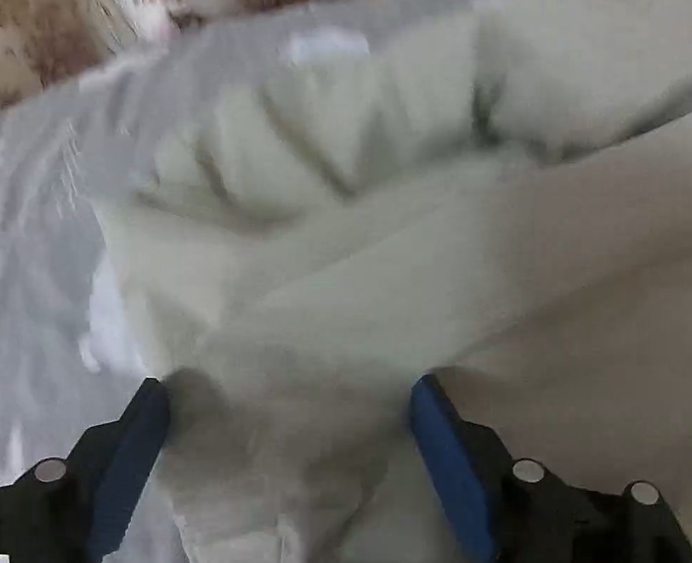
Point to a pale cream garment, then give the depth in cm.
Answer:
(464, 276), 11.5 cm

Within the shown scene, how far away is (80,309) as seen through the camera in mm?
170

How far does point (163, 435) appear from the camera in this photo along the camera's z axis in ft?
0.343

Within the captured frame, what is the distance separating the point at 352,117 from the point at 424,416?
116 mm

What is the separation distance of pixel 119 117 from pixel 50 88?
11.7 cm

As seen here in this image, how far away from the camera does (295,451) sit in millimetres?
107

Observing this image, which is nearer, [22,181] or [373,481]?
[373,481]

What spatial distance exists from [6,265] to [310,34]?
24.7cm

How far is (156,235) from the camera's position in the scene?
133 millimetres

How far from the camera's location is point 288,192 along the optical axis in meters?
0.161

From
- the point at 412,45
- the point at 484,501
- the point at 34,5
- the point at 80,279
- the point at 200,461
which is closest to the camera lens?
the point at 484,501

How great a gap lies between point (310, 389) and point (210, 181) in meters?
0.093

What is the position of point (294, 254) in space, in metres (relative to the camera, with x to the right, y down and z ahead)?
(-0.014, -0.008, 0.121)

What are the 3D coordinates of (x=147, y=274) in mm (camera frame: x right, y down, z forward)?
(-63, -2, 130)

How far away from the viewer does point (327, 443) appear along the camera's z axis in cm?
11.0

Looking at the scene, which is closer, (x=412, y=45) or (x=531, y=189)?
(x=531, y=189)

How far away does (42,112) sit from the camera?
0.254 metres

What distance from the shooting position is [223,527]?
0.103 metres
